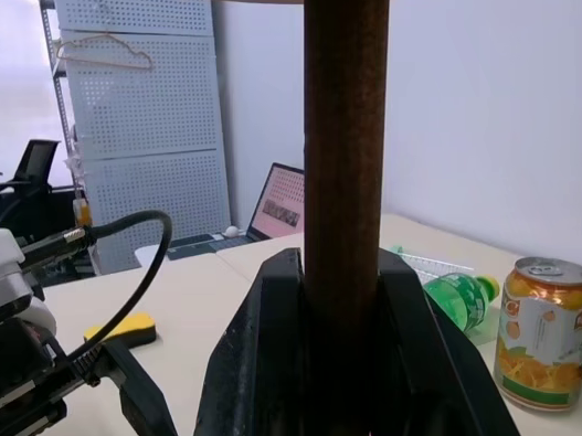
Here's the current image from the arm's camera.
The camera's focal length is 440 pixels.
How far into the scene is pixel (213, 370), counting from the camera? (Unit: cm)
6.2
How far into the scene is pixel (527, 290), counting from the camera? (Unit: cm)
33.3
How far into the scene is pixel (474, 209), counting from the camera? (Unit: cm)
73.6
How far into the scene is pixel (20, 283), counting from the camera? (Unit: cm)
15.1
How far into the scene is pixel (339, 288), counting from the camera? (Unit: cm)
6.8
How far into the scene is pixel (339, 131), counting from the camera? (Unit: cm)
6.4
